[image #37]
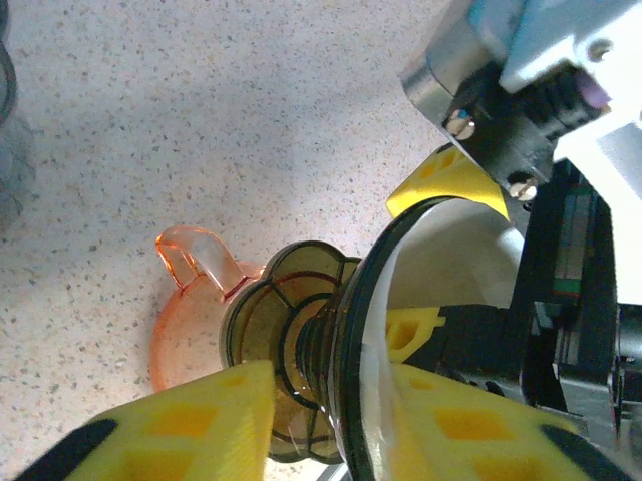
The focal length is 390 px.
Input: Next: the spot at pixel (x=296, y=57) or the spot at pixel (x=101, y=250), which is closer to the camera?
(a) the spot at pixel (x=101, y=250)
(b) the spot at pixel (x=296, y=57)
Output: a
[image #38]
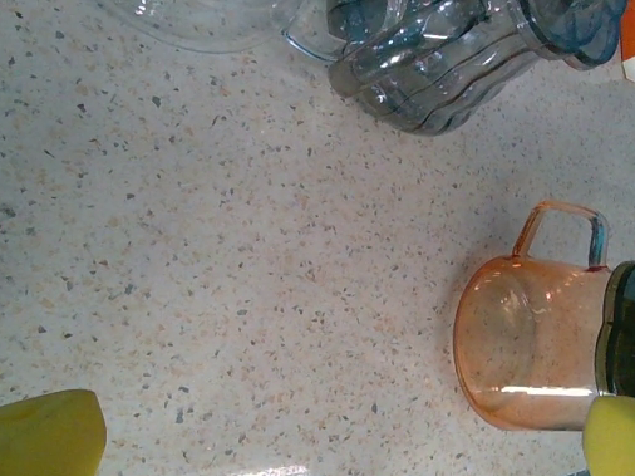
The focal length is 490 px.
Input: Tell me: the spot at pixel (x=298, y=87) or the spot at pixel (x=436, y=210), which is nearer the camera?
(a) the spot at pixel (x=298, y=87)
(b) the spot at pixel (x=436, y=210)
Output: a
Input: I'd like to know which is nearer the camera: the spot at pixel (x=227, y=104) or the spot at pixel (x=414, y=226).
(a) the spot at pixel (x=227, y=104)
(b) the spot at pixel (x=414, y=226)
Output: a
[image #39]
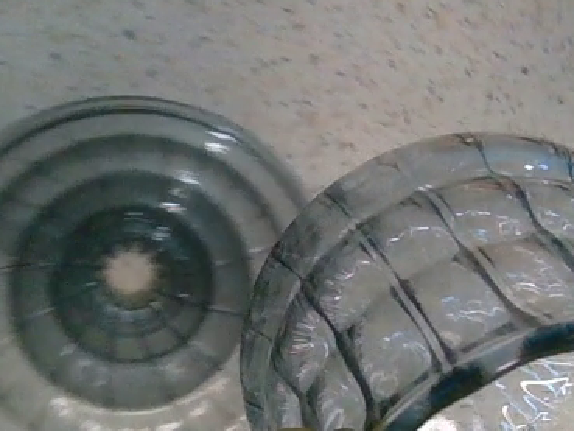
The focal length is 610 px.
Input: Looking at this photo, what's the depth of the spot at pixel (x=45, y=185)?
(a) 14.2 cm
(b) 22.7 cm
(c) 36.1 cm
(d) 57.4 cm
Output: b
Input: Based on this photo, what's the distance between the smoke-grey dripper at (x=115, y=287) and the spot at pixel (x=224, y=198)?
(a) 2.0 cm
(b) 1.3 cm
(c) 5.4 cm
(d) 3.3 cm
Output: c
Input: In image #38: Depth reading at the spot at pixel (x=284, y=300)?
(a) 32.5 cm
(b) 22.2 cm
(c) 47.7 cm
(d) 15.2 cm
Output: b
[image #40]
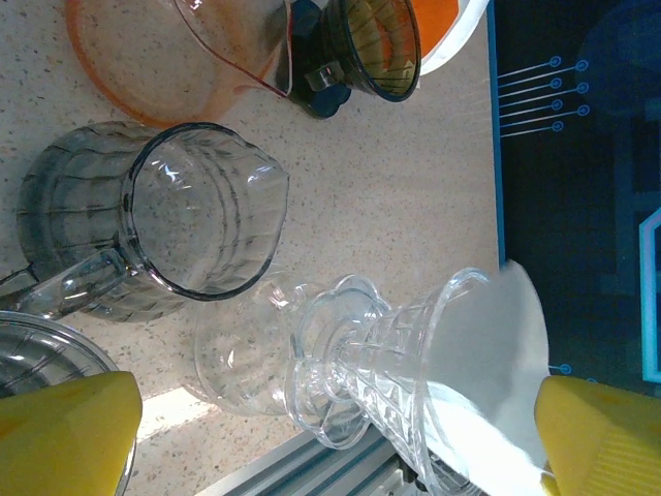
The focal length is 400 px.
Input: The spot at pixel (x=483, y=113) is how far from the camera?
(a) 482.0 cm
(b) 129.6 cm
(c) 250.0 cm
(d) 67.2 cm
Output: d
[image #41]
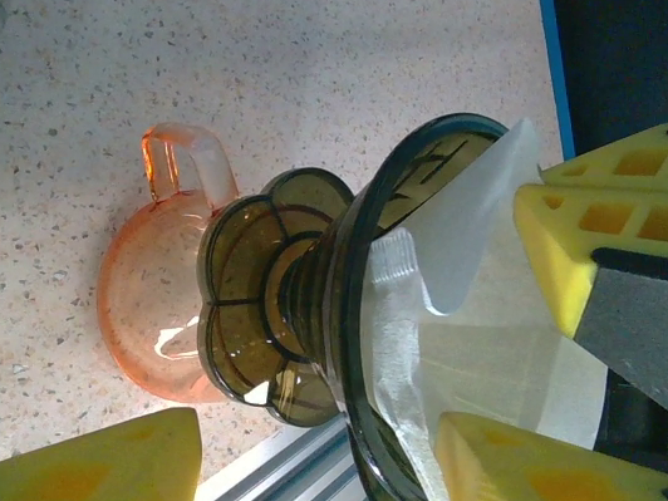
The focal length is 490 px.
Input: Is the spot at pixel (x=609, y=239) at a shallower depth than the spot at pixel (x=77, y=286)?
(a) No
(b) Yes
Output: b
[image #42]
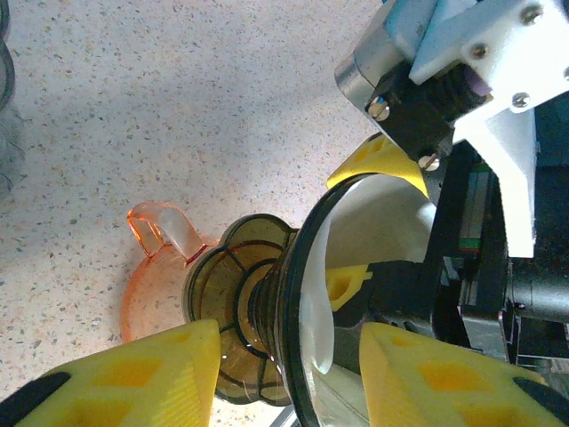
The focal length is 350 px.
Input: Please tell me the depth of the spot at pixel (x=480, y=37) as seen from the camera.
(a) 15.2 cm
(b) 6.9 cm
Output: b
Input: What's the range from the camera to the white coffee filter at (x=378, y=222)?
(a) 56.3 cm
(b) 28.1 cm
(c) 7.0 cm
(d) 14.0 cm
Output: d
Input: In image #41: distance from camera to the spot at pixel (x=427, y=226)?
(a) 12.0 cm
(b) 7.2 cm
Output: a
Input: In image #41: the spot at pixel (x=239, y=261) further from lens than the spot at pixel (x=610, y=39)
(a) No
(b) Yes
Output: a
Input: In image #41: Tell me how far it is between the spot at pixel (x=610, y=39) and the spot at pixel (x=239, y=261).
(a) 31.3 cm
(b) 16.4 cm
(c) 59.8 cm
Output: c
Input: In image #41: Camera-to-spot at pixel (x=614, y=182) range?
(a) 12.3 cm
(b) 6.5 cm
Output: a
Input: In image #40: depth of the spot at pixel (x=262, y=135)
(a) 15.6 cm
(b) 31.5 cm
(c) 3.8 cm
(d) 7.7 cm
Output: b
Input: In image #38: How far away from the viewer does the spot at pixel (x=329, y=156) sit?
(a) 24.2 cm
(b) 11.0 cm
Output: a
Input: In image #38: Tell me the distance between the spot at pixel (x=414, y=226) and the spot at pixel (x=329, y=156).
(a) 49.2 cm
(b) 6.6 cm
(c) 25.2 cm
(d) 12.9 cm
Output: b
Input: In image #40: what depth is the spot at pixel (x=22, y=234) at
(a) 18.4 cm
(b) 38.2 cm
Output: a
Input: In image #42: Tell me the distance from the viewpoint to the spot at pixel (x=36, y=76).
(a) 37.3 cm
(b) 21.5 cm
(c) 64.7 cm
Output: b
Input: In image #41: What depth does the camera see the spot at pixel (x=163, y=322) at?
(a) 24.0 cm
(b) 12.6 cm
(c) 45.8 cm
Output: a
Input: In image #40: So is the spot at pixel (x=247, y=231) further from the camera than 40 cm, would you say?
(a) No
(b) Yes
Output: a
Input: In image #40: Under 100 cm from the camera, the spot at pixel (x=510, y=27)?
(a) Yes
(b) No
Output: a
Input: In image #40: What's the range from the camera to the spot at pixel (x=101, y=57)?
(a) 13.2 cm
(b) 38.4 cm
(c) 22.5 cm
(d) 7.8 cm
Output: c
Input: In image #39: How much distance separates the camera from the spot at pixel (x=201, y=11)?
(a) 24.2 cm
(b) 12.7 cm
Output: a
